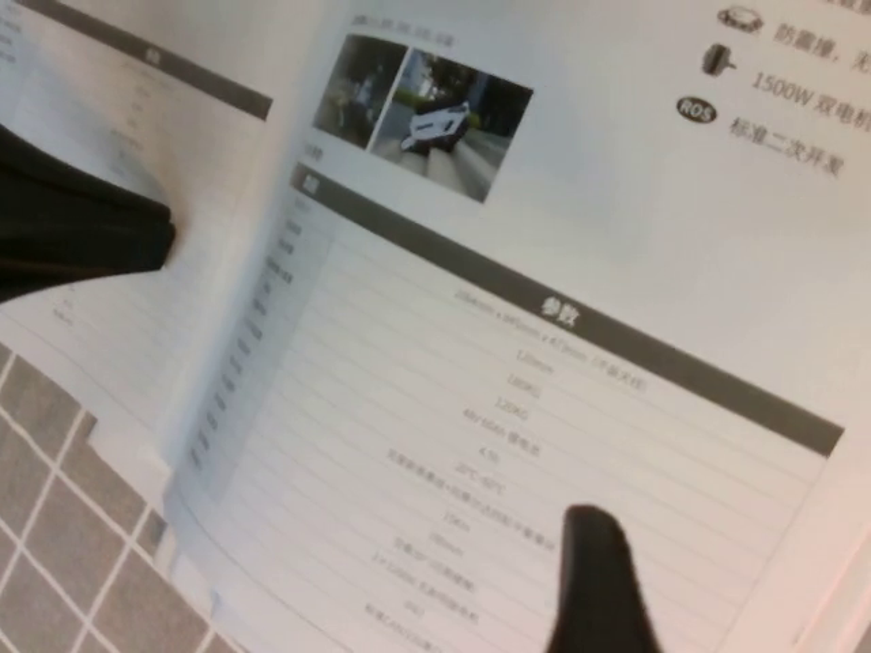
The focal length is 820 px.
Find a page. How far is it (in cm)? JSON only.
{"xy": [566, 271], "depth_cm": 22.7}
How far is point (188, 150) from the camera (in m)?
0.29
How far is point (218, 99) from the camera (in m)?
0.29
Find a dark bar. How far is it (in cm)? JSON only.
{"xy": [803, 427], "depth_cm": 20.4}
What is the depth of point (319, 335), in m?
0.26
